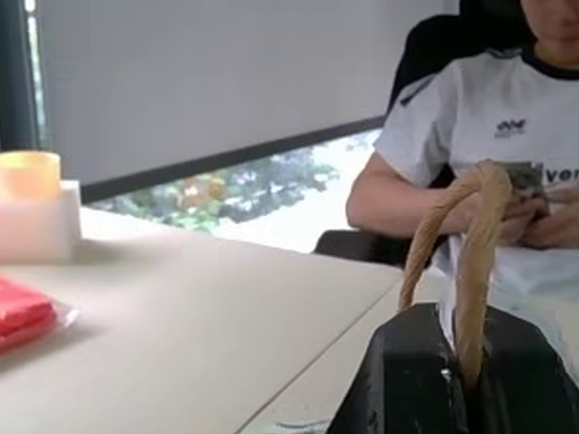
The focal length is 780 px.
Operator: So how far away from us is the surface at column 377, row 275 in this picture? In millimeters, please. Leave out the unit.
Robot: 737
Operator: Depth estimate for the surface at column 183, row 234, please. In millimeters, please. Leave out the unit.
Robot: 832
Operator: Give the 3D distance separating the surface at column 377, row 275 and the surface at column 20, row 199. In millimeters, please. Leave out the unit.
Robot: 332
